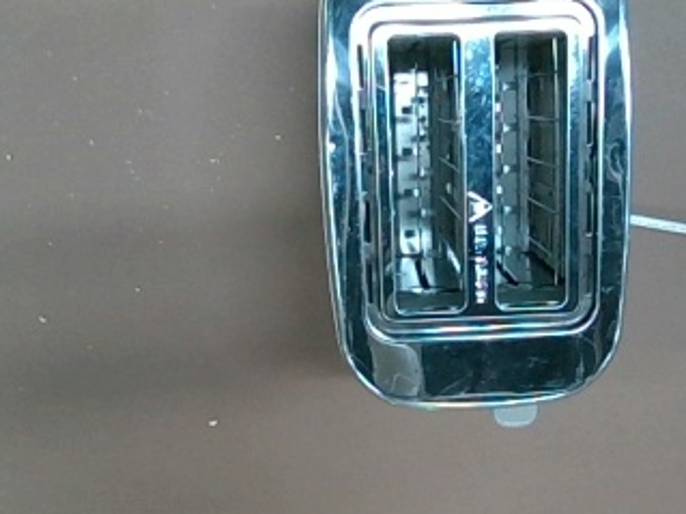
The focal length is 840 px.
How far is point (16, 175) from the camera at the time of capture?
602 mm

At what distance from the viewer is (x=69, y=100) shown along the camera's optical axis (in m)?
0.59

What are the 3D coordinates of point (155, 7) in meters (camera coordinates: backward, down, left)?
(-0.578, -0.170, 0.127)

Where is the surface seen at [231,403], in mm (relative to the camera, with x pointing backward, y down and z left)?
(-627, 109, 83)

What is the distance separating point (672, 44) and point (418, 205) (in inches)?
8.94

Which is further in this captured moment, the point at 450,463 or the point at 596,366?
the point at 450,463

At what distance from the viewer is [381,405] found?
623mm

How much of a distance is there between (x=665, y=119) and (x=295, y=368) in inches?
12.69

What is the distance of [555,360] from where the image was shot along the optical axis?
1.390ft

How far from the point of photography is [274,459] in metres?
0.63

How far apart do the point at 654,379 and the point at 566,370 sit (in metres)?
0.23

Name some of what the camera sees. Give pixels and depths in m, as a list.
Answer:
- toaster [480, 162]: 0.408 m

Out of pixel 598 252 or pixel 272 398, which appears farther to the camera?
pixel 272 398

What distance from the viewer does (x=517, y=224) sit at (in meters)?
0.51

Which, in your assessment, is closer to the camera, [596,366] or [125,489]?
[596,366]

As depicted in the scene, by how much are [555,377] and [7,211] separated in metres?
0.40

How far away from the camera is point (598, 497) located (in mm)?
631

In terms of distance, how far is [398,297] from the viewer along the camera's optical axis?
431 millimetres
